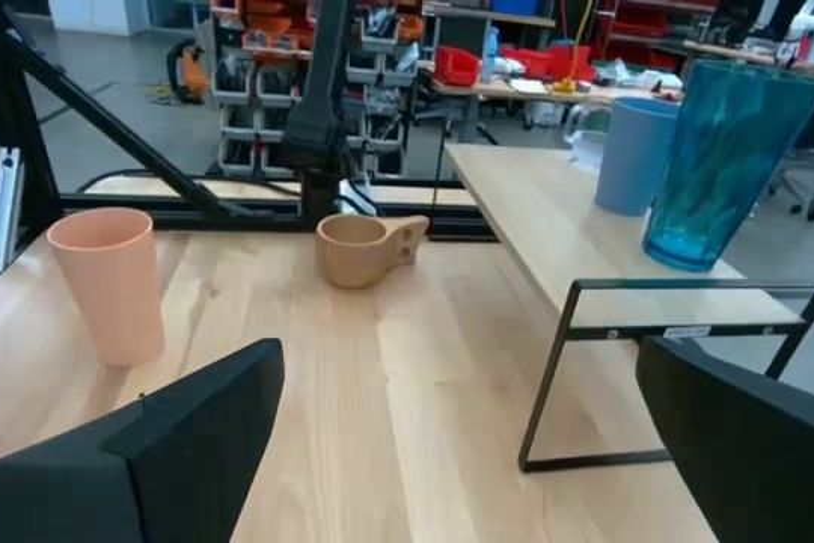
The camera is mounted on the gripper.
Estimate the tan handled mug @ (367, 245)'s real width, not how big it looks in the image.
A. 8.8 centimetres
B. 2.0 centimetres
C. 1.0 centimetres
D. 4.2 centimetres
A. 8.8 centimetres
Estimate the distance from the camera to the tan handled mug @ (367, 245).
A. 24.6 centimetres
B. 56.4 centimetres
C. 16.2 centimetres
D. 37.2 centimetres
B. 56.4 centimetres
